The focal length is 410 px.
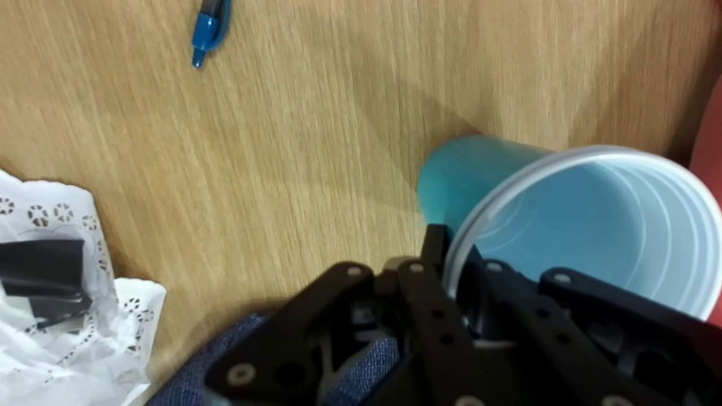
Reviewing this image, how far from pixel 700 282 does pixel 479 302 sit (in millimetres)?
97

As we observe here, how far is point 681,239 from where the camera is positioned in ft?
0.533

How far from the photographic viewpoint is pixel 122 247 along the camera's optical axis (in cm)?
28.2

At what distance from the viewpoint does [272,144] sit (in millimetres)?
262

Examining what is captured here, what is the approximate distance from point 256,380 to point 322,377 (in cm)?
2.3

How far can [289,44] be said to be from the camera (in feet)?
0.789

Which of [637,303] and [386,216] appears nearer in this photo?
[637,303]

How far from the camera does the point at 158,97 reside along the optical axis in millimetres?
250

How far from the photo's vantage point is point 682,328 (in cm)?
9.8

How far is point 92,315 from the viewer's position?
0.863ft

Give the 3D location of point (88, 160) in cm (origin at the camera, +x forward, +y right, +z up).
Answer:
(26.3, -17.5, 2.8)

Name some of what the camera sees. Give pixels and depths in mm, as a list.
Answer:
- blue cup [469, 175]: 187 mm

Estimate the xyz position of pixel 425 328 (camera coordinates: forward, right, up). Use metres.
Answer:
(0.093, 0.014, -0.028)

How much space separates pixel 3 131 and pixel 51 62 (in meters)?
0.056

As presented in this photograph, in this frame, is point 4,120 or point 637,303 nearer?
point 637,303

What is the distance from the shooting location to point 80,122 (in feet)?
0.833

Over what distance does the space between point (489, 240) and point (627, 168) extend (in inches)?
3.67

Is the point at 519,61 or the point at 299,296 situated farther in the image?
the point at 519,61
